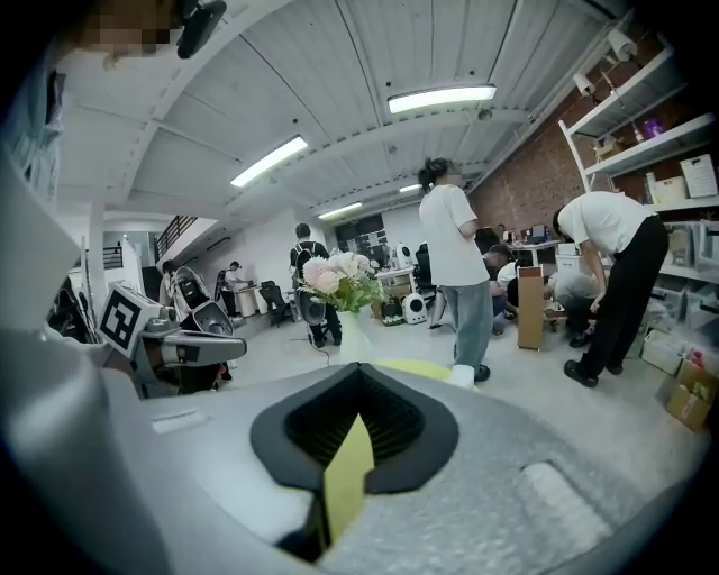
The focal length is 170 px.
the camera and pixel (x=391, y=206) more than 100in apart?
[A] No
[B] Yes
B
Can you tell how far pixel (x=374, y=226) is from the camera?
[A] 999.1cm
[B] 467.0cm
B
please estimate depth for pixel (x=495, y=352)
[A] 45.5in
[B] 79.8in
A
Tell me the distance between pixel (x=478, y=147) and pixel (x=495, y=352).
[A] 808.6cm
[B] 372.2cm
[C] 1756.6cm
B
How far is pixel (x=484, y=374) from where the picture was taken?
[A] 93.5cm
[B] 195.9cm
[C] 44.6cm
A
